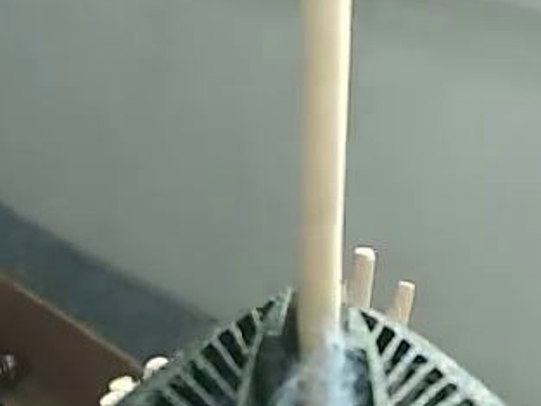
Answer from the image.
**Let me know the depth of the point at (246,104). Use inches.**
I'd say 17.9 in.

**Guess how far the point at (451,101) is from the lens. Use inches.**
The camera is 14.7 in from the point at (451,101).

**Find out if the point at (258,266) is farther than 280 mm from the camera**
Yep.

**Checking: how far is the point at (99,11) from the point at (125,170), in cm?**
Straight line: 10.4 cm.

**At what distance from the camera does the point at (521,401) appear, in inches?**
Close to 15.4 in.

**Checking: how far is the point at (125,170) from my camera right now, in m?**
0.533 m or so.

